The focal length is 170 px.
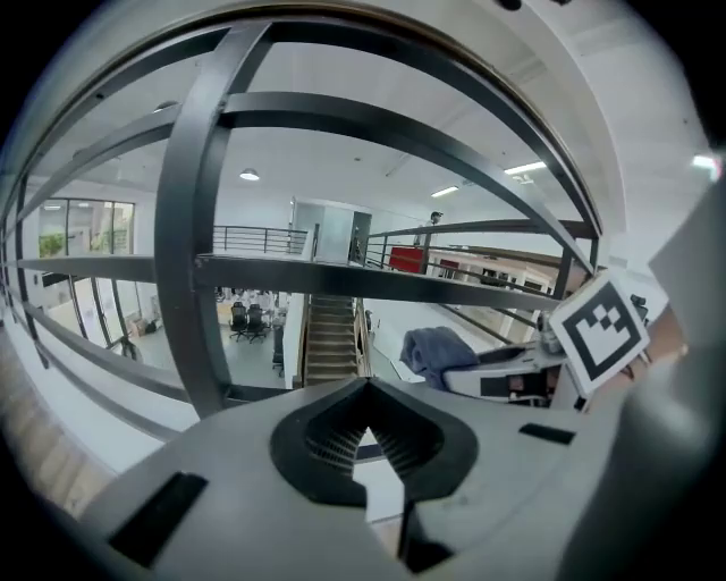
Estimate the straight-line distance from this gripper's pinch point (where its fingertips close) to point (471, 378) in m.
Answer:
0.116

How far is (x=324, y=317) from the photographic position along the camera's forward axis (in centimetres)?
445.9

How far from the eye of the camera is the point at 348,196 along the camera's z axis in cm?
547.8

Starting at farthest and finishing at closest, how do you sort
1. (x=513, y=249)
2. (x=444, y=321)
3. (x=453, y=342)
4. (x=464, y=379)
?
(x=513, y=249) > (x=444, y=321) > (x=453, y=342) > (x=464, y=379)

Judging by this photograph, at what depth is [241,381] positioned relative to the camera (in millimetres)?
3398

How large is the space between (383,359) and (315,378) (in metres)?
2.586

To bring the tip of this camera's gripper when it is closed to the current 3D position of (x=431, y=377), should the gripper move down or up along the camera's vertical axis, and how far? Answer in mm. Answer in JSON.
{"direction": "down", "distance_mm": 55}

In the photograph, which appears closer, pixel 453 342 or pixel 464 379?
pixel 464 379

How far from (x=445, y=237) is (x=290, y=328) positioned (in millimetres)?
6570

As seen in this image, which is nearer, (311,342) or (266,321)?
(311,342)

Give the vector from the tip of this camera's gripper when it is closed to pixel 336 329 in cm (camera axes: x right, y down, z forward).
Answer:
(-78.5, 93.8, 420.7)

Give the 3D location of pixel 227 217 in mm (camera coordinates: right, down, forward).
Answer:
(-4903, -2616, 4789)

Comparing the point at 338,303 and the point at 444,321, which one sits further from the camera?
the point at 338,303

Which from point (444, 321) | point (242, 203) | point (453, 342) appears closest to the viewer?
point (453, 342)

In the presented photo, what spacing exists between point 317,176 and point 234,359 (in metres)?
6.227

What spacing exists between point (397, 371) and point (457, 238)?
5.131 meters

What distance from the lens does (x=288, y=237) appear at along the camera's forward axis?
561.4 cm

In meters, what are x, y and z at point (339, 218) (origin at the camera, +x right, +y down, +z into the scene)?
(-1.196, -3.264, 7.267)

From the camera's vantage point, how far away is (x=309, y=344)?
12.688 feet

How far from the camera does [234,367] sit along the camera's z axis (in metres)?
3.755

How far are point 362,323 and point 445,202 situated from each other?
231.88 inches

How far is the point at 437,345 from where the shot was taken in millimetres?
197

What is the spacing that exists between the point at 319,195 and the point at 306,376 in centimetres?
542.6

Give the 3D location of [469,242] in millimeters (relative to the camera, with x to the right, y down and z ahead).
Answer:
(3569, -1712, 5336)

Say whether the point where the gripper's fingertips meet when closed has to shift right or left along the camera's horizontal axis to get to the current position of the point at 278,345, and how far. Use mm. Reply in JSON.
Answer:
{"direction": "left", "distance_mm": 2540}

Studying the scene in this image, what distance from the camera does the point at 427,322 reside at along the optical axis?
1.655m

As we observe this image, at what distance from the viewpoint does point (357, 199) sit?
18.294 feet
